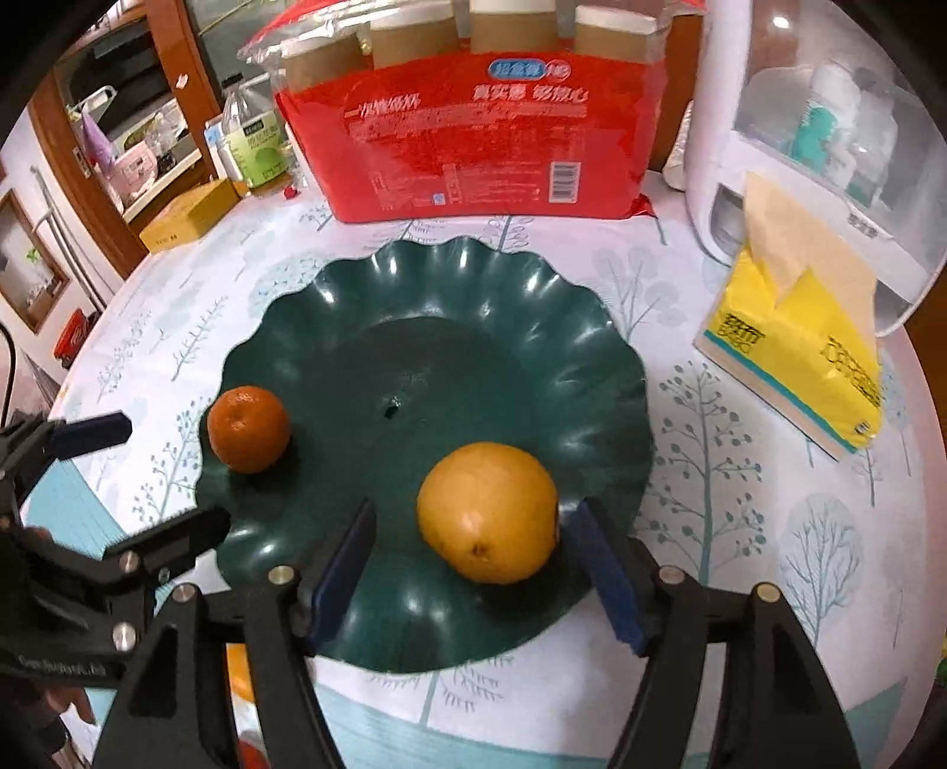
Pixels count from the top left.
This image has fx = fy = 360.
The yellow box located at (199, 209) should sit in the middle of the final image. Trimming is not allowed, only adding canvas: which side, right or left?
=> left
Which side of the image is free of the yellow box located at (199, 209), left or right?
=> right
